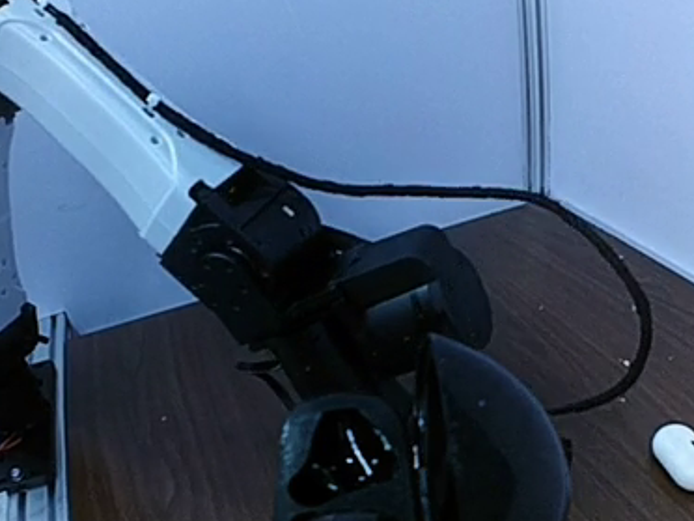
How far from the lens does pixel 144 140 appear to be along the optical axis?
321mm

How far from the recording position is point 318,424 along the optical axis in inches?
3.75

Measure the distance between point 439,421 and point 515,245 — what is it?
74.6cm

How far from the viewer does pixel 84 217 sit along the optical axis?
742mm

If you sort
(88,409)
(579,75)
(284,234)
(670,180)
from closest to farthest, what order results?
(284,234) < (88,409) < (670,180) < (579,75)

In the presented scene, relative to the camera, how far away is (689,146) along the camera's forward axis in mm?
661

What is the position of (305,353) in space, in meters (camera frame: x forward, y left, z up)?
(0.345, 0.023, -0.051)

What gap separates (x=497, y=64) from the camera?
0.876 metres

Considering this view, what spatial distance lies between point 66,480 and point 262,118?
483 mm

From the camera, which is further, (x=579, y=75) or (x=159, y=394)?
(x=579, y=75)

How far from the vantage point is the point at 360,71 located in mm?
800

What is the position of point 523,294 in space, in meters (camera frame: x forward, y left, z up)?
(0.703, -0.201, -0.038)

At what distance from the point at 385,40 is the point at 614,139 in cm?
33.1

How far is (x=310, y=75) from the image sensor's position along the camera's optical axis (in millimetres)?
776

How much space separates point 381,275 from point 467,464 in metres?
0.237

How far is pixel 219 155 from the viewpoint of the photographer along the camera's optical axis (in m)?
0.344

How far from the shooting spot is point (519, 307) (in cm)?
68.0

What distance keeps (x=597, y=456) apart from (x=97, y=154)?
0.431m

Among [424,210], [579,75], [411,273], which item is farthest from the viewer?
[424,210]

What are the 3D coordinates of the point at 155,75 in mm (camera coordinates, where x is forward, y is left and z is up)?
(699, 224, 217)

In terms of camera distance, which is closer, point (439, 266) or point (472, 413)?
point (472, 413)

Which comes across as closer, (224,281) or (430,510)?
(430,510)

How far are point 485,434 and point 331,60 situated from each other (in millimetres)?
750
